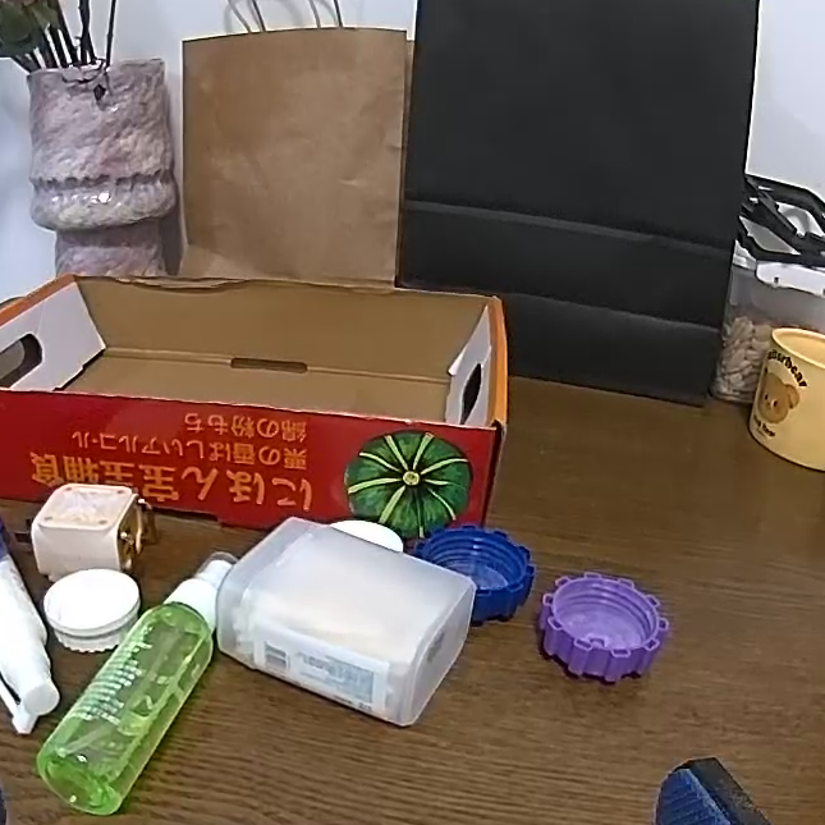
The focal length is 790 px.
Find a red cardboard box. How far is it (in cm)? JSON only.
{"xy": [113, 370], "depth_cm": 56.8}
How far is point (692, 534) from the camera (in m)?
0.402
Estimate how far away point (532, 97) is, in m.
0.484
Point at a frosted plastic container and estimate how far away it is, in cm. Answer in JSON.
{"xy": [361, 624], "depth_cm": 27.5}
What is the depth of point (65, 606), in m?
0.312
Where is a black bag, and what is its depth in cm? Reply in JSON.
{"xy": [574, 105], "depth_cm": 47.8}
